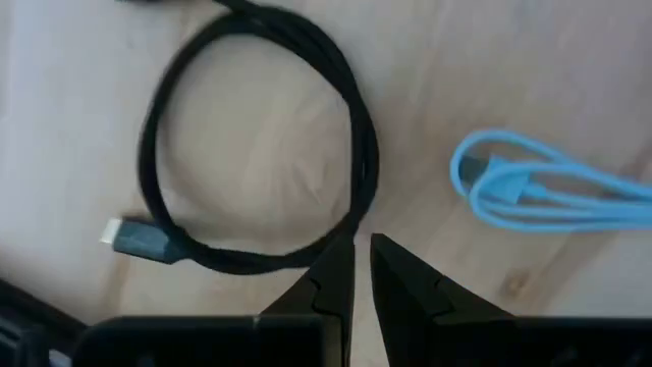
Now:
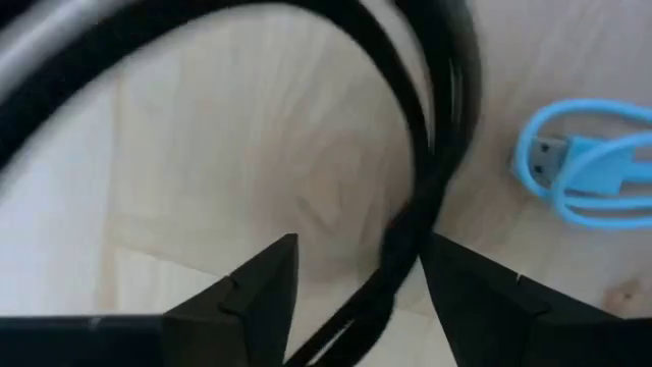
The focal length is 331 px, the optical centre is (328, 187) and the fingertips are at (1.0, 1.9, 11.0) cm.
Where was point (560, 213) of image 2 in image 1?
[475, 212]
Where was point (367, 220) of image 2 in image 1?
[340, 193]
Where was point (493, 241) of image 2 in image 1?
[430, 228]
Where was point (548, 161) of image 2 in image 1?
[473, 172]
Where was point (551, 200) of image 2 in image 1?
[469, 201]
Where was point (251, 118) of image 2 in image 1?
[264, 110]
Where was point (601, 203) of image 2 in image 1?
[504, 208]
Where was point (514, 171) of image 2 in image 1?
[449, 177]
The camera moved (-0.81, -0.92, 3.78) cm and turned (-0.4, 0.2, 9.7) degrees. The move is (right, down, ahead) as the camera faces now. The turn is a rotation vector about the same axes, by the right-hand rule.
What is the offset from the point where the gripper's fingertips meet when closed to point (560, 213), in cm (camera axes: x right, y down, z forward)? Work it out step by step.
Same point in image 1: (475, 212)
Lens distortion: small
Corrected for the turn = (475, 212) rotated by (0.4, -0.2, -9.7) degrees = (475, 185)
Parallax in x = 475 - 560 = -85 px
Pixels from centre = 475 - 328 = 147 px
Depth = (focal length · move right - pixels from centre · move ahead) / parallax = (331 · (-0.81) - 147 · 3.78) / (-85) = (-268.11 - 555.66) / (-85) = -823.77 / (-85) = 9.7 cm
Right of the camera = (x - centre x) · depth / focal length = (560 - 328) · 9.7 / 331 = 6.8 cm
Down from the camera = (y - centre y) · depth / focal length = (213 - 187) · 9.7 / 331 = 0.8 cm
From the fingertips = (right, down, depth) - fingertips = (6.8, 0.8, 9.7) - (1.0, 1.9, 11.0) = (5.8, -1.1, -1.3) cm
Would closing now pinch that exact spot? no
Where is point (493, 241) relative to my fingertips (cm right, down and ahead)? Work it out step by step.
Same point in image 1: (430, 228)
Lens distortion: small
Corrected for the turn = (430, 228) rotated by (0.4, -0.2, -9.7) degrees = (434, 208)
Parallax in x = 434 - 493 = -59 px
Pixels from centre = 434 - 328 = 106 px
Depth = (focal length · move right - pixels from centre · move ahead) / parallax = (331 · (-0.81) - 106 · 3.78) / (-59) = (-268.11 - 400.68) / (-59) = -668.79 / (-59) = 11.3 cm
Right of the camera = (x - centre x) · depth / focal length = (493 - 328) · 11.3 / 331 = 5.6 cm
Down from the camera = (y - centre y) · depth / focal length = (241 - 187) · 11.3 / 331 = 1.8 cm
From the fingertips = (right, down, depth) - fingertips = (5.6, 1.8, 11.3) - (1.0, 1.9, 11.0) = (4.6, -0.1, 0.3) cm
Would closing now pinch that exact spot? maybe
